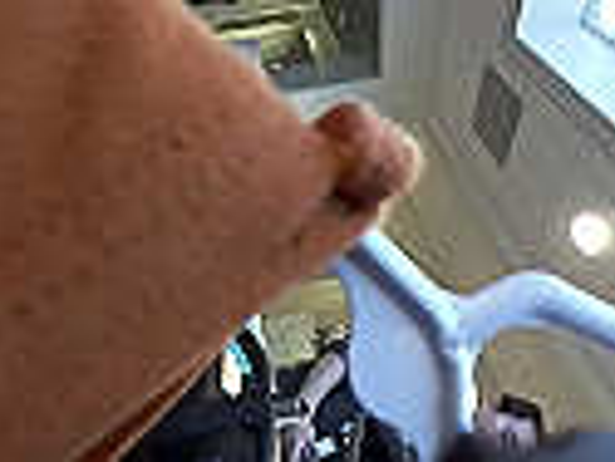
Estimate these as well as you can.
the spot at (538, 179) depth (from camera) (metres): 2.47
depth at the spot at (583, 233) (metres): 2.20
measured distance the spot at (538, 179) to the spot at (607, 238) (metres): 0.53
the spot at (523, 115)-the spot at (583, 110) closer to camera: spot at (583, 110)
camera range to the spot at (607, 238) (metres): 2.07
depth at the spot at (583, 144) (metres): 2.14
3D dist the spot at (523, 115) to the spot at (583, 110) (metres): 0.42
